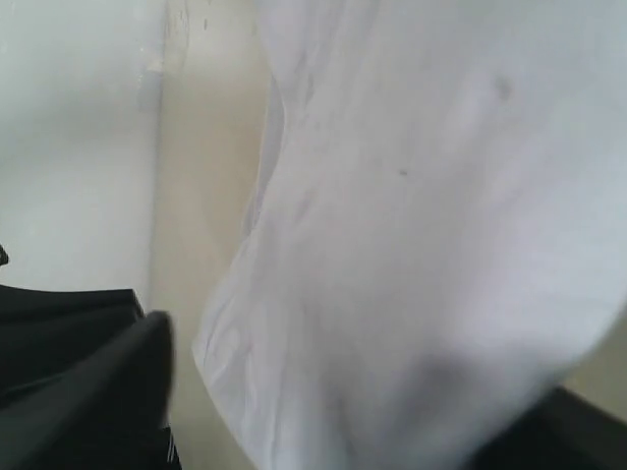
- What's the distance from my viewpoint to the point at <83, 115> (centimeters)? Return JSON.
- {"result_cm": 64.9}
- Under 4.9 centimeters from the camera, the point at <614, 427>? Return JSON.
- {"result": false}
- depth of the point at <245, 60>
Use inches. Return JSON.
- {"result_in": 15.0}
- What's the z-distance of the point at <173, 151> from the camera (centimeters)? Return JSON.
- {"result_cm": 61.8}
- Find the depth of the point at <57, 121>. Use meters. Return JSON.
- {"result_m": 0.639}
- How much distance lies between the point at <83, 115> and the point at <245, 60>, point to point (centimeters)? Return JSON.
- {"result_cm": 36.6}
